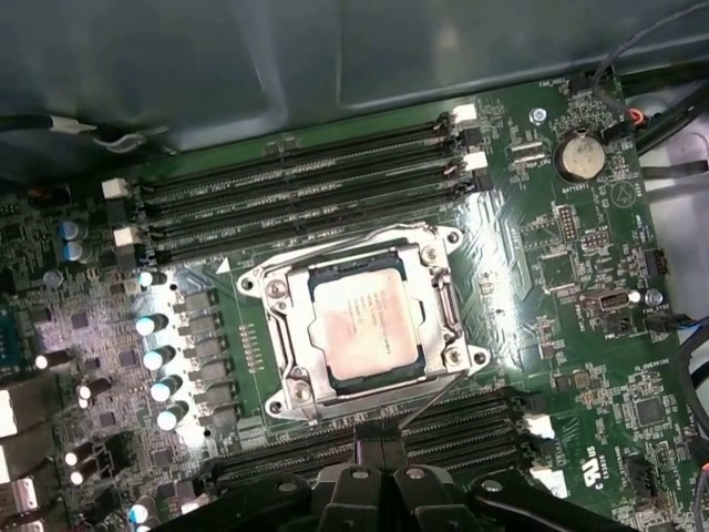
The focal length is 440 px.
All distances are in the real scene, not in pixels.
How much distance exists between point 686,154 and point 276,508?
25.5cm

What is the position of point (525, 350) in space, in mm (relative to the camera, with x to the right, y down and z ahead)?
(80, 37, 201)

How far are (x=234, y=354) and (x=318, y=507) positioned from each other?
0.335 ft

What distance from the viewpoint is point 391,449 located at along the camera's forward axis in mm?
133

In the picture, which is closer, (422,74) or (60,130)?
(60,130)

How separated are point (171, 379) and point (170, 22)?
0.461 ft

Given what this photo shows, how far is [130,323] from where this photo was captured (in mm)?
192

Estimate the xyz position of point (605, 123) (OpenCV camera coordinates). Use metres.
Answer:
(0.119, -0.069, 0.205)

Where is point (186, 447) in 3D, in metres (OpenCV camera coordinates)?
(-0.073, 0.078, 0.193)

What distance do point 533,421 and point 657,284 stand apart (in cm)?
9.2

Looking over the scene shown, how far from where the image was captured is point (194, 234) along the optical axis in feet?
0.63

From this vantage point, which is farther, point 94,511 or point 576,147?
point 576,147

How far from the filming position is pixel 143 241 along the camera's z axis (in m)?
0.18

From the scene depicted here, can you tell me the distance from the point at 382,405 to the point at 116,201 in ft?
0.47

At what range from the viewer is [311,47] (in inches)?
5.34

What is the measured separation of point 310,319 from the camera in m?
0.19

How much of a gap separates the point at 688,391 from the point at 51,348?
11.20 inches

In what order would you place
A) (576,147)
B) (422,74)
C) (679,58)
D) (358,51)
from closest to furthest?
(358,51)
(422,74)
(576,147)
(679,58)

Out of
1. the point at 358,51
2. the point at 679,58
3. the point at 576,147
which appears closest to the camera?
the point at 358,51

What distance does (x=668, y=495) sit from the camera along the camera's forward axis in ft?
0.67

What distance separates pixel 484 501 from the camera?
0.10m

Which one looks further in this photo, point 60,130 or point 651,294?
point 651,294

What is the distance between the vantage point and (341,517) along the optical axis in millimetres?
90
